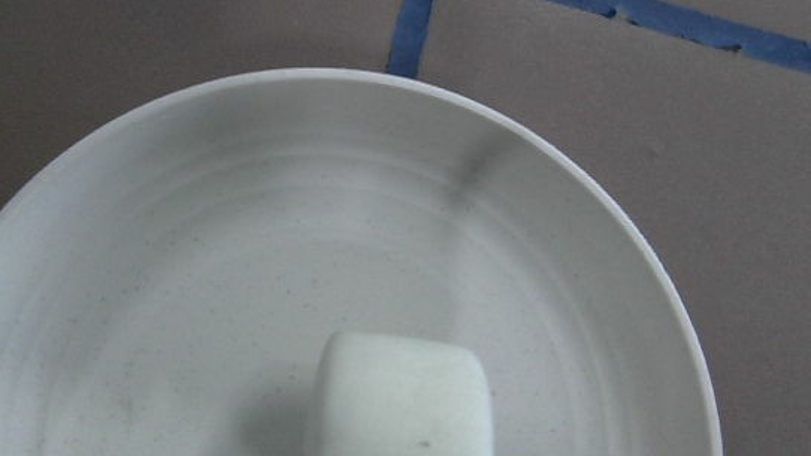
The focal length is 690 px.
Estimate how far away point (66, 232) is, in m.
0.177
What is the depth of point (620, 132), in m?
0.208
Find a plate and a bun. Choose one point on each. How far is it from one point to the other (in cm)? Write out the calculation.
Plate: at (81, 304), depth ≈ 18.3 cm
Bun: at (402, 425), depth ≈ 13.1 cm
Offset in the image plane ≈ 8.1 cm
Depth offset = 18.3 - 13.1 = 5.2 cm
Total distance = √(offset in the image plane² + depth offset²) = √(8.1² + 5.2²) = 9.6 cm
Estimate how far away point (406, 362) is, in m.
0.139
